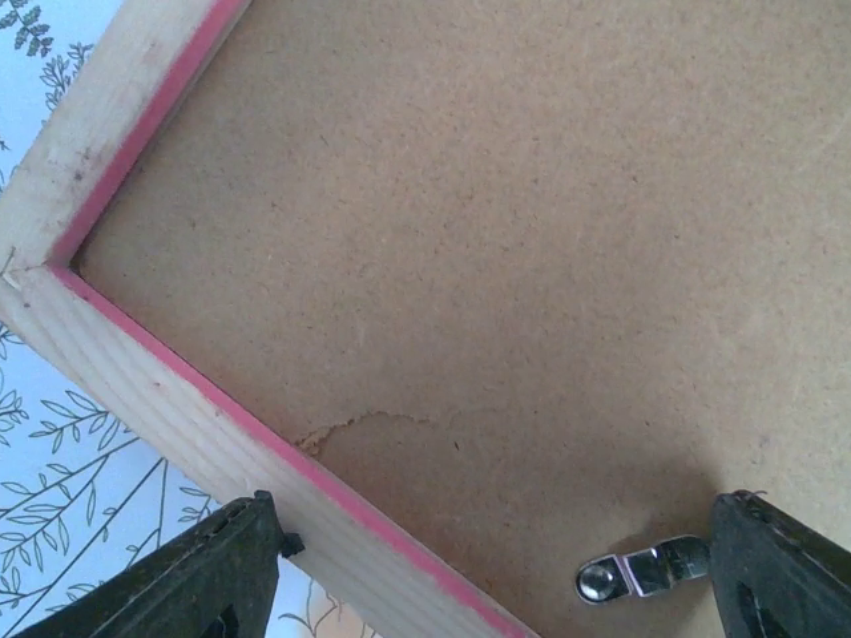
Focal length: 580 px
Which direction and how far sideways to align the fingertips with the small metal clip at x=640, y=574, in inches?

1.0in right, approximately.

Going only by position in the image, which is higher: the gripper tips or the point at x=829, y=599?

In the image, the gripper tips appear higher than the point at x=829, y=599.

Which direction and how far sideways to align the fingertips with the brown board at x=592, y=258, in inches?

0.7in right, approximately.

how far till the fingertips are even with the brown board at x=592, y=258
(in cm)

Approximately 2.1cm.

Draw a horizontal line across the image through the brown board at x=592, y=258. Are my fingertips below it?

Yes.

